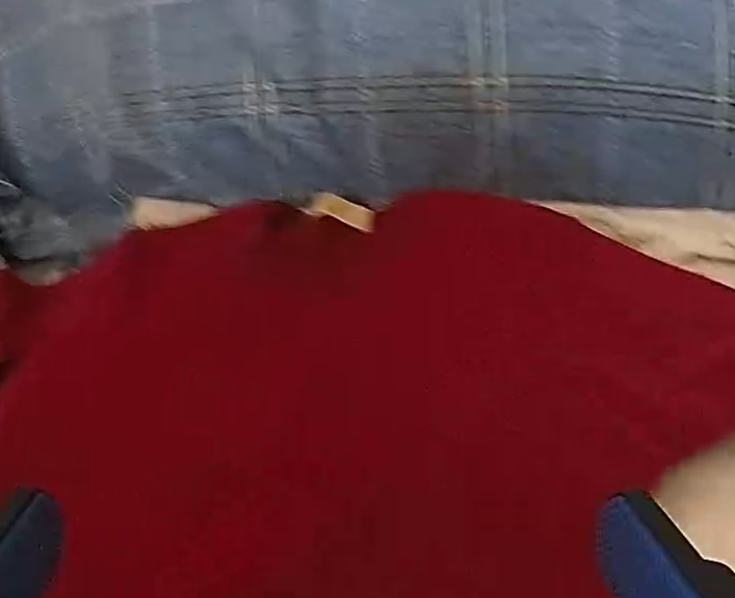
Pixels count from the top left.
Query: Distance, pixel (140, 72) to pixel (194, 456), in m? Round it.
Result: ~0.27 meters
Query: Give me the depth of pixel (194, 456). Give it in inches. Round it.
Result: Around 10 inches.
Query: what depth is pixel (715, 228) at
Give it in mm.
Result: That's 322 millimeters.
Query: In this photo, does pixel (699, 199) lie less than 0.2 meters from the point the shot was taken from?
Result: no
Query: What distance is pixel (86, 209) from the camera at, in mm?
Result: Pixel (86, 209) sits about 466 millimeters away.
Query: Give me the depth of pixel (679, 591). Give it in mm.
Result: Its depth is about 78 millimeters.
